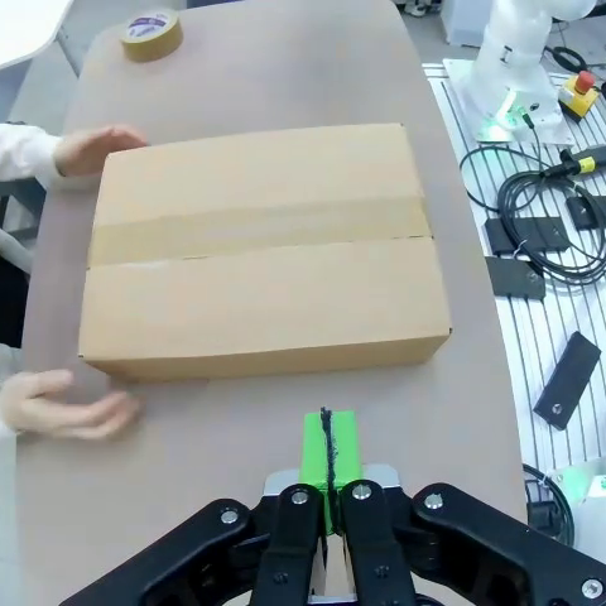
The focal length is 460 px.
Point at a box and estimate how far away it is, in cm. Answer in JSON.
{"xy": [258, 253], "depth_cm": 43.1}
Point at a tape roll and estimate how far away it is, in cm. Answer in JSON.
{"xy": [152, 37], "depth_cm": 65.2}
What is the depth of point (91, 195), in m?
0.600
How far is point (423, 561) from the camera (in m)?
0.098
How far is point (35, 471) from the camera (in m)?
0.468
